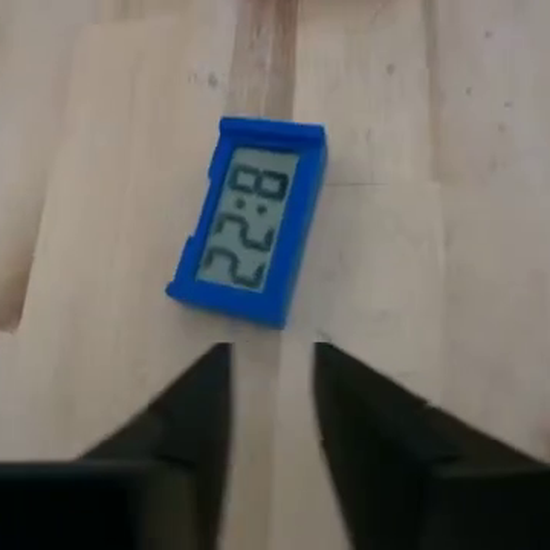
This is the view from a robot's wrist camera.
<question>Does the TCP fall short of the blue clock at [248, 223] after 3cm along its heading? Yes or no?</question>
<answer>Yes</answer>
